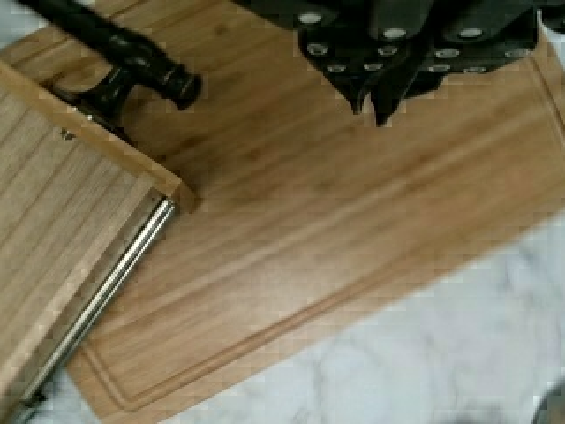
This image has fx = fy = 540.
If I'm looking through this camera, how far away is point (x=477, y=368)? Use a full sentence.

Point (x=477, y=368) lies at roughly 0.399 m from the camera.

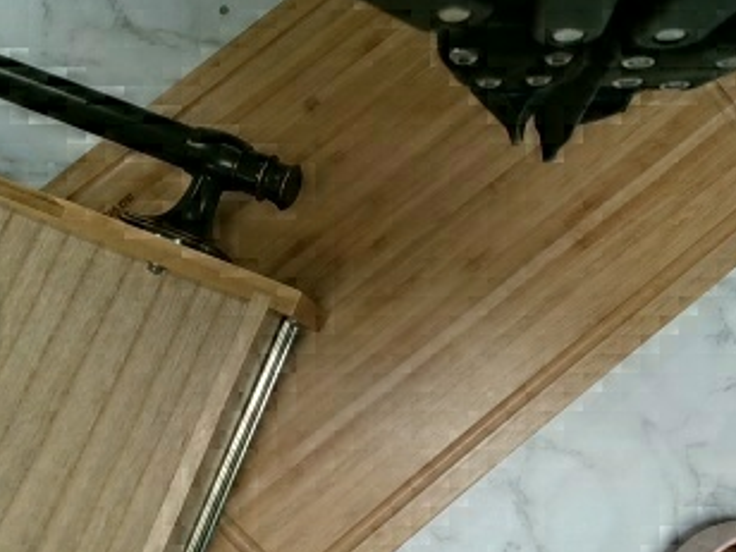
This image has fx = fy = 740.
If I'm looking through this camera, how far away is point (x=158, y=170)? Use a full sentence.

Point (x=158, y=170) lies at roughly 0.449 m from the camera.

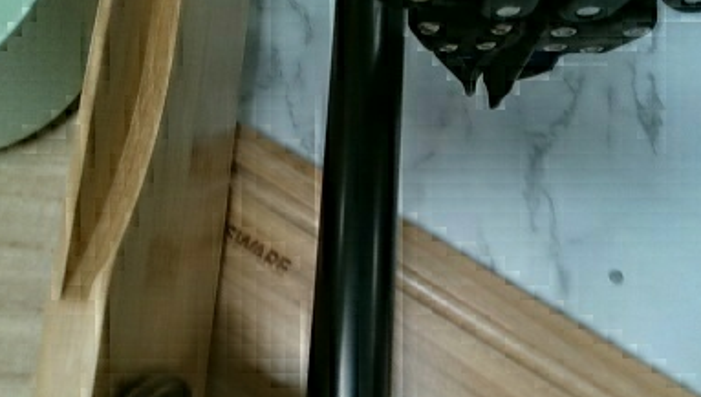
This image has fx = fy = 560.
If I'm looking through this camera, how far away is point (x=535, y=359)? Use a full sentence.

Point (x=535, y=359) lies at roughly 0.213 m from the camera.

